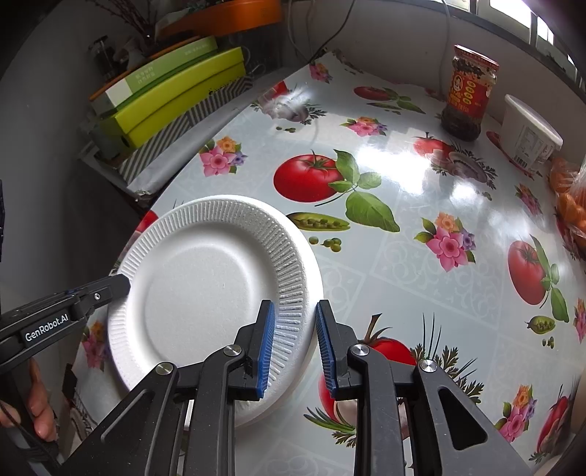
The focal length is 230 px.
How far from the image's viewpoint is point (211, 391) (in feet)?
0.19

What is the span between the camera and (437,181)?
0.610 feet

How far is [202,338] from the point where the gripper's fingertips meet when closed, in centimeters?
6.5

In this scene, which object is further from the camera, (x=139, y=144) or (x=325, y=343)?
(x=139, y=144)

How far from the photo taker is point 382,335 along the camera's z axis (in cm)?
13.0

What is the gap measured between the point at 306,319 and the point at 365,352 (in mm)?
43

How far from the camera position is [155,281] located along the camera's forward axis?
0.16 meters

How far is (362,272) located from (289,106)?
0.25 m

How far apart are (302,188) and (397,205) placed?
0.09 m

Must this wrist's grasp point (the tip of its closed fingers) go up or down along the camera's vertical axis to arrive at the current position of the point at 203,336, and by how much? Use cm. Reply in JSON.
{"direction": "down", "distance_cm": 2.1}

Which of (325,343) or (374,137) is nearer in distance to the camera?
(325,343)

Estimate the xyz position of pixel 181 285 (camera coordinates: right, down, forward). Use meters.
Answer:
(-0.085, 0.028, 0.155)

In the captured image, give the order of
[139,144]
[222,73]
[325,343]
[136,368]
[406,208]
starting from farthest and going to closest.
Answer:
1. [222,73]
2. [139,144]
3. [406,208]
4. [136,368]
5. [325,343]

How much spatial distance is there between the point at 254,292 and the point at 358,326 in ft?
0.23

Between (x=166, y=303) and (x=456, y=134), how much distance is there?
38.9 cm

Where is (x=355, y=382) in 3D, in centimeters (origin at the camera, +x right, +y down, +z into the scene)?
(2.2, 4.7, 6.7)

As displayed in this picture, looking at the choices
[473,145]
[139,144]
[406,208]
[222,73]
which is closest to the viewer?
[406,208]

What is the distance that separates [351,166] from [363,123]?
0.10 meters

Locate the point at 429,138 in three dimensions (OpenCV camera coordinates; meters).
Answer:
(0.176, -0.142, 0.224)

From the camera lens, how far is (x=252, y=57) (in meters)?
0.36

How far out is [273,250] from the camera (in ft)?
0.48

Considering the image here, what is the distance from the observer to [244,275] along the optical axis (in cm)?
14.9

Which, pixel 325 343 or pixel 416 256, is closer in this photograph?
pixel 325 343

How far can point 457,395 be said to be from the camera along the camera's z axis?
0.05m

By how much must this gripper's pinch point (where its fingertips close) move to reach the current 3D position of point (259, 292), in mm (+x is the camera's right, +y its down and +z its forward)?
(-22, -9, 11)

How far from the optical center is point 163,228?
17.5cm

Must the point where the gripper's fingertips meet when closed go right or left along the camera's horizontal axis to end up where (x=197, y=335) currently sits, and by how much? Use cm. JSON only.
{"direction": "left", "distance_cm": 6.4}
